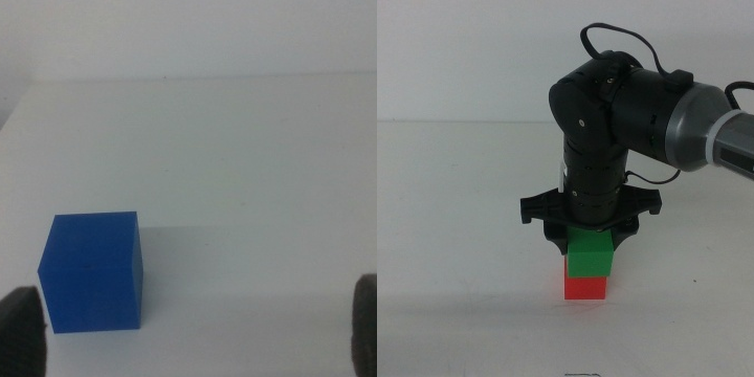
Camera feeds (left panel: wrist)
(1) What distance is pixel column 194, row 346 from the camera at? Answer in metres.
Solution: 0.287 metres
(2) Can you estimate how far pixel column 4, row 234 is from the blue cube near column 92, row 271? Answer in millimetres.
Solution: 140 millimetres
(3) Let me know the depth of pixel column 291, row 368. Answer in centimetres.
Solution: 27.2 centimetres
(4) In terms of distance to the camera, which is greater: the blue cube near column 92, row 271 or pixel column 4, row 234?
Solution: Pixel column 4, row 234
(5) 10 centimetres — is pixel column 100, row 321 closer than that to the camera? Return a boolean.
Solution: False
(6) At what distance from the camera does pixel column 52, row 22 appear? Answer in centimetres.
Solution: 57.5 centimetres
